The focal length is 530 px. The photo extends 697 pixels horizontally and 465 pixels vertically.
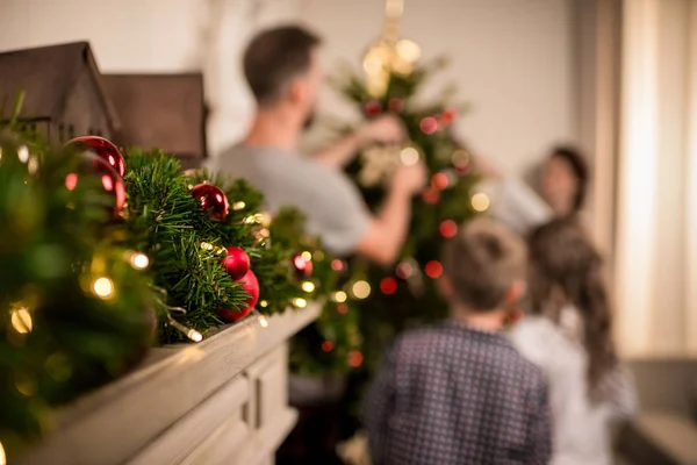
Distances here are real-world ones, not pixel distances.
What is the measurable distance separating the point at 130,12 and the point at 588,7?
285 cm

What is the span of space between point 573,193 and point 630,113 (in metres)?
0.55

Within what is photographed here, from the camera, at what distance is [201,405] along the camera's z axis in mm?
637

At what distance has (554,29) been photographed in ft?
10.9

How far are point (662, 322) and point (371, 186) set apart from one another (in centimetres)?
199

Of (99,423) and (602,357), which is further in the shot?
(602,357)

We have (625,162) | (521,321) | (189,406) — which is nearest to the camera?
(189,406)

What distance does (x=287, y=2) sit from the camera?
3234 mm

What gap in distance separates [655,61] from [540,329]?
1926mm

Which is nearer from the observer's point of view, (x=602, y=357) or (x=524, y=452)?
(x=524, y=452)

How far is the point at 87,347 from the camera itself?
318mm

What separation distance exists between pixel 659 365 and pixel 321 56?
9.23ft

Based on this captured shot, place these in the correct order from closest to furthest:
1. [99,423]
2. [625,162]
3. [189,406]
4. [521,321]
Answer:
[99,423] < [189,406] < [521,321] < [625,162]

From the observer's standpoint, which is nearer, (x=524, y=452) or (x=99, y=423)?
(x=99, y=423)

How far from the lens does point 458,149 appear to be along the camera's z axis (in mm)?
2355

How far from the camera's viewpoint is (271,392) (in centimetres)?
103

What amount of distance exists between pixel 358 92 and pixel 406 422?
1455mm

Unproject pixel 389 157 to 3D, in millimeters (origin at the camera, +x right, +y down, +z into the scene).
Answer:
(168, -306, 2174)

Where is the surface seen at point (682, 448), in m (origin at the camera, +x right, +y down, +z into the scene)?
(1.53, 0.99, 2.45)

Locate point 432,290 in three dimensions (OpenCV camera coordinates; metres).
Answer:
(0.36, 0.25, 2.29)

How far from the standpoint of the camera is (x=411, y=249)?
7.25 ft

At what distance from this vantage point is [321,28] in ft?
11.4

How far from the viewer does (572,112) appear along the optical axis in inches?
132
